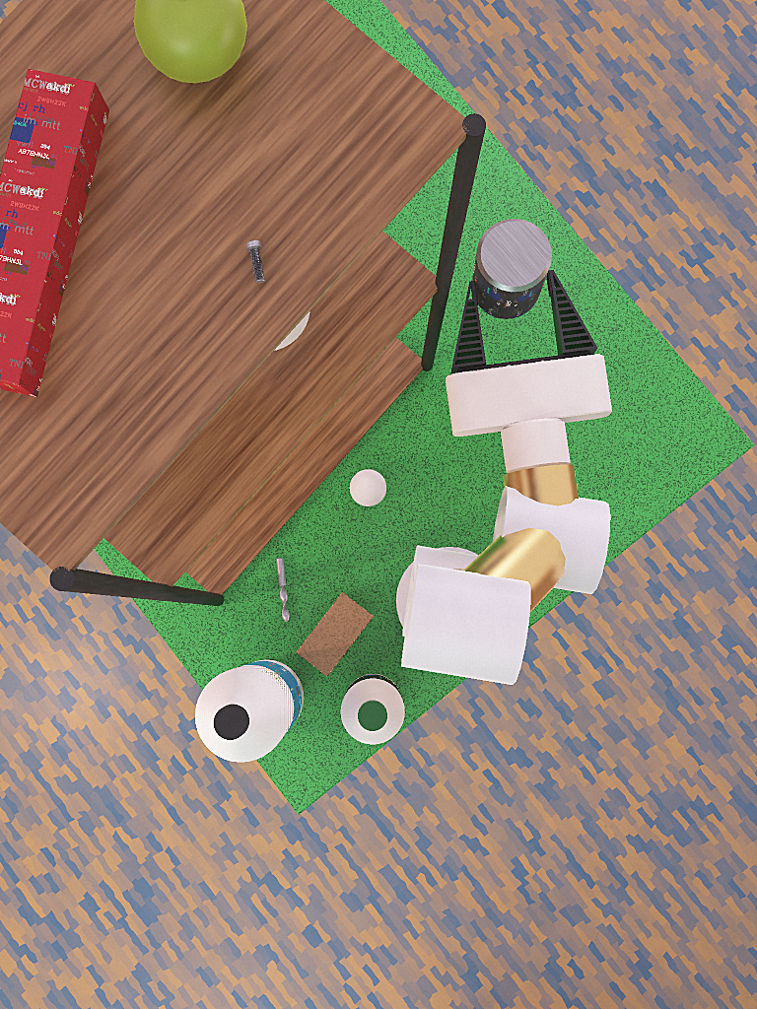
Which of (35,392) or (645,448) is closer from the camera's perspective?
(35,392)

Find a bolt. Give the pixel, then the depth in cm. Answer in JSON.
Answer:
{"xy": [255, 259], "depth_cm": 65.6}

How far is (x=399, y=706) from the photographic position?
113.5cm

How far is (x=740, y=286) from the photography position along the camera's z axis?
2.125m

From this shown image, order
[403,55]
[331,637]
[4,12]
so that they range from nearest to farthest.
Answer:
[331,637], [403,55], [4,12]

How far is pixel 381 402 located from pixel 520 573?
36.7cm

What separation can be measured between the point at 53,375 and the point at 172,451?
0.086m

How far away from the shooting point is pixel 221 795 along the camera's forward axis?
79.48 inches

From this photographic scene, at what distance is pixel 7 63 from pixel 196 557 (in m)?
0.433

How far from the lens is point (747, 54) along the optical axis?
2176 millimetres

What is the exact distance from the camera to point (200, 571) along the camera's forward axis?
4.165ft

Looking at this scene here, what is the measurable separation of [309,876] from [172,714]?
391 mm

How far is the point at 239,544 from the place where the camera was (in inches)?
50.12

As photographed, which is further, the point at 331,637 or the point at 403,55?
the point at 403,55

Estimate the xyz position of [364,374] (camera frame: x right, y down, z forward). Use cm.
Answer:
(-1.7, -15.5, 129.5)

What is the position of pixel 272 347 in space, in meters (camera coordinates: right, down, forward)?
(-0.064, -0.095, 0.658)

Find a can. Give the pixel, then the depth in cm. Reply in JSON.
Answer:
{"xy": [511, 268], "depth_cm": 106.5}

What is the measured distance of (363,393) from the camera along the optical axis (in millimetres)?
1293

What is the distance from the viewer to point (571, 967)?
6.520ft
